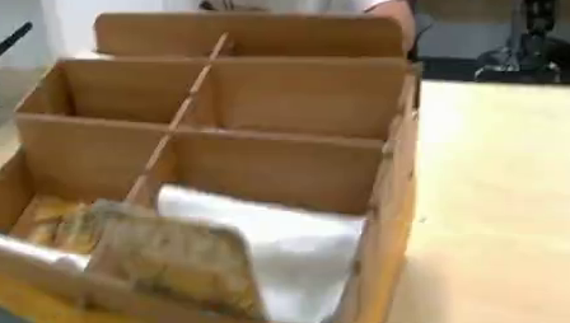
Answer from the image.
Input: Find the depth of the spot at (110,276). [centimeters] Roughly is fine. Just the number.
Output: 21
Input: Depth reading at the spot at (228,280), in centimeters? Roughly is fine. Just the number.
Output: 17
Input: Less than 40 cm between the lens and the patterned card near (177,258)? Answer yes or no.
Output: Yes.
